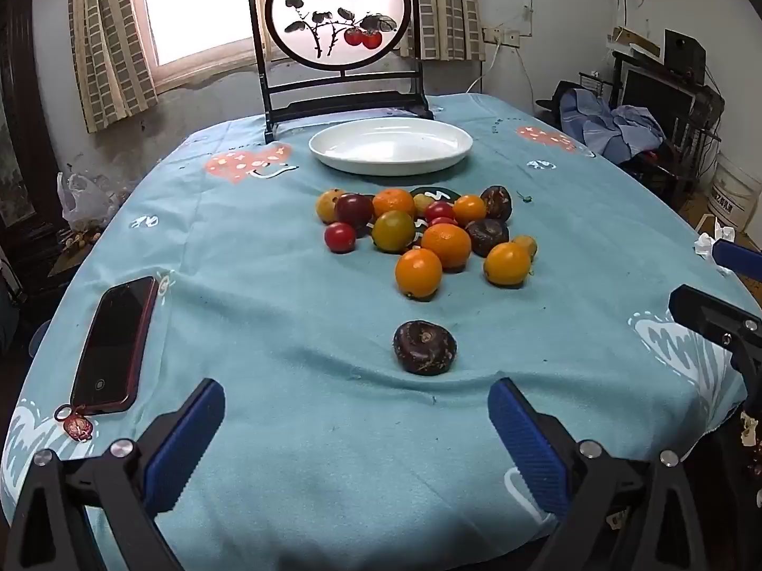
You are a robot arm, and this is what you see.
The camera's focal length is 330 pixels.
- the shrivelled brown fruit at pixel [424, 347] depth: 0.204 m
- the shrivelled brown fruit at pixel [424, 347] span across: 0.042 m
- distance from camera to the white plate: 0.511 m
